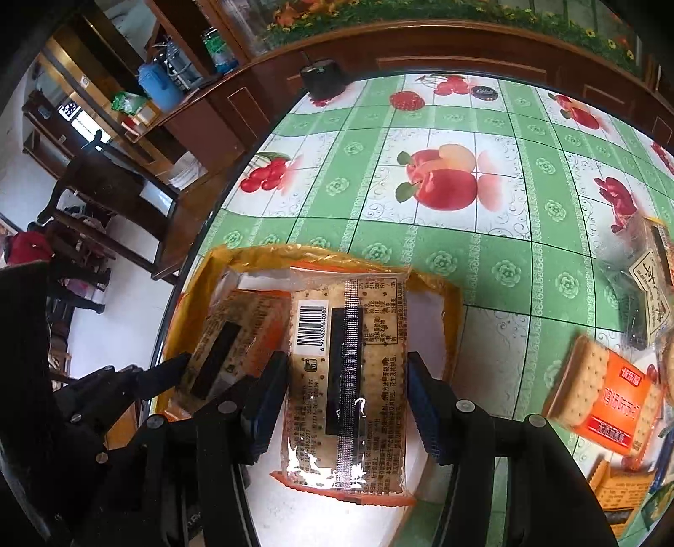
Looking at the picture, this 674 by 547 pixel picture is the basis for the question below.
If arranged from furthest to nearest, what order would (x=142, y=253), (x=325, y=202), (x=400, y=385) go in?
(x=142, y=253) > (x=325, y=202) > (x=400, y=385)

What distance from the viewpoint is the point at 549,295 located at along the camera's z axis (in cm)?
13.8

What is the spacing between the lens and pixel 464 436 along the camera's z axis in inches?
2.41

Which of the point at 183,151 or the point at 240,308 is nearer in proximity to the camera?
the point at 240,308

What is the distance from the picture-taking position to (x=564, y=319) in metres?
0.129

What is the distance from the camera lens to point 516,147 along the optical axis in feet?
0.617

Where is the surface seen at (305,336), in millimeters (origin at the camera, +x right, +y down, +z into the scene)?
(-17, 21, 115)

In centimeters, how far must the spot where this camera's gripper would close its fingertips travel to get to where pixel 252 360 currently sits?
7.0

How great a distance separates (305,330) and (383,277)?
1.69 inches

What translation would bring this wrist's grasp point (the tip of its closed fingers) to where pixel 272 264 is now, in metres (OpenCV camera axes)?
(-0.051, -0.054, 0.048)

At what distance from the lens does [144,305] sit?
1.465m

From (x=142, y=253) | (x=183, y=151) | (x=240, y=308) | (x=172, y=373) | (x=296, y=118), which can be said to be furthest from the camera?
(x=142, y=253)

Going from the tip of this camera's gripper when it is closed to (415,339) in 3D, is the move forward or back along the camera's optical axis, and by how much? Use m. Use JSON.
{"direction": "forward", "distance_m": 0.029}

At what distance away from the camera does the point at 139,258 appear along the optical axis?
2.150 ft

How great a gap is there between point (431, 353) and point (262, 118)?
1.333 m

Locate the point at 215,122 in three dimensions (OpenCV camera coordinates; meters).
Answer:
(-0.626, -0.813, 0.951)

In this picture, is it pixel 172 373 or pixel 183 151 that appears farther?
pixel 183 151

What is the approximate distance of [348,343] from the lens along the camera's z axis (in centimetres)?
11.1

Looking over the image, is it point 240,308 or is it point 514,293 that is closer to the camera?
point 514,293

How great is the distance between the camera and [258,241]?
236 millimetres

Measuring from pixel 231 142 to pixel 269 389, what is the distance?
139.0cm

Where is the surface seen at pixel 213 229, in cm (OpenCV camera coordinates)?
(-13.9, -6.4, 24.7)

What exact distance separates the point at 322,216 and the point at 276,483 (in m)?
0.223

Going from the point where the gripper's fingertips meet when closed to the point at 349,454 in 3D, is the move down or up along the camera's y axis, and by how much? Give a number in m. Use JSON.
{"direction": "down", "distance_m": 0.034}

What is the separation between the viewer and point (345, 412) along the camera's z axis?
0.333 ft

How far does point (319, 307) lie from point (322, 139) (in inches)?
9.51

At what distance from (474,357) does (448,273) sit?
2.37 inches
